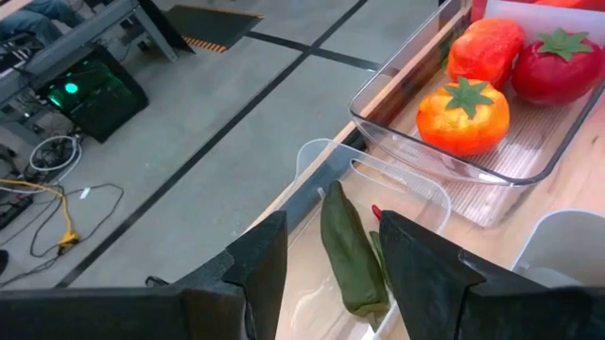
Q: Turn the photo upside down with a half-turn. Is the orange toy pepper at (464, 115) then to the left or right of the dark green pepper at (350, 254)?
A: Left
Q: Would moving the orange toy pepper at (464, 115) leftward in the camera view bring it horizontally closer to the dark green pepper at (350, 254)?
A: Yes
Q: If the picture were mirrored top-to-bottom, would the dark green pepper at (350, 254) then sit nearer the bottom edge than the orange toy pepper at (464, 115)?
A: No
